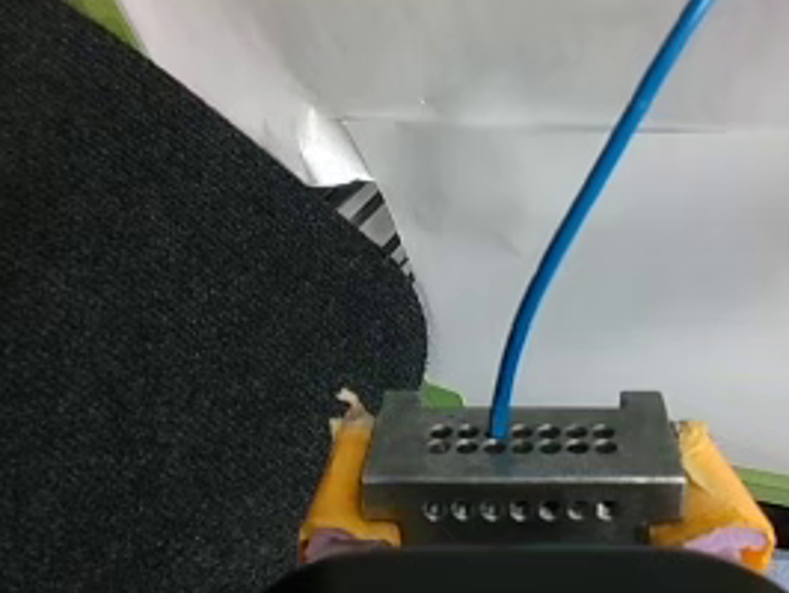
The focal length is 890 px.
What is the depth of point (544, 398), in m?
0.49
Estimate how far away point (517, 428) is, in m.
0.12
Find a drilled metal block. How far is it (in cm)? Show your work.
Location: (576, 481)
Edge pixels: (366, 468), (680, 468)
Apparent size = 680 − 366 = 314 px
Physical size ≈ 4.1 cm
Depth = focal length × physical size / apparent size = 890 × 4.1 / 314 = 11.6 cm
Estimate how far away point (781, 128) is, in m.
0.32
